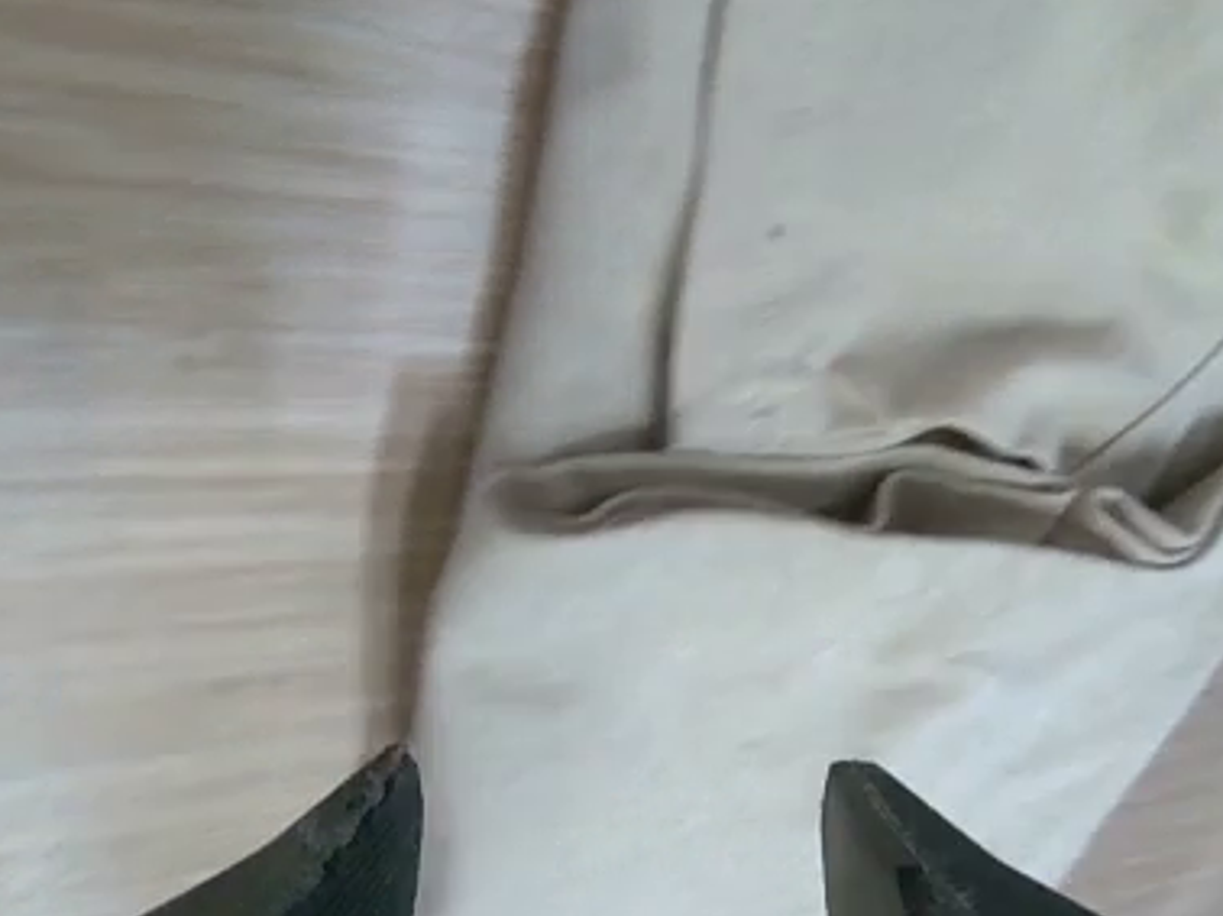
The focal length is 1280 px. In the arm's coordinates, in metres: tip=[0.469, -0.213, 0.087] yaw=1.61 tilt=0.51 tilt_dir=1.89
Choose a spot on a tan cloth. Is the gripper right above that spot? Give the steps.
Tan cloth: pixel (1014, 192)
Going straight down, the gripper lands at: (423, 471)
Gap right in the image: about 0.104 m
Gap up in the image: about 0.025 m
Image right, in the arm's axes = (cos(yaw), sin(yaw)) = (cos(1.61), sin(1.61)) = (-0.039, 0.999)
Image up, in the arm's axes = (-sin(yaw), cos(yaw)) = (-0.999, -0.039)
Move = gap right * image right + gap up * image up = 0.104 * (-0.039, 0.999) + 0.025 * (-0.999, -0.039) = (-0.029, 0.103) m
New position = tip + move = (0.469, -0.213) + (-0.029, 0.103) = (0.440, -0.110) m
Length of the move = sqrt((-0.029)^2 + 0.103^2) = 0.107 m
Lined up (within 0.02 m)? 0.107 >= 0.02, so no
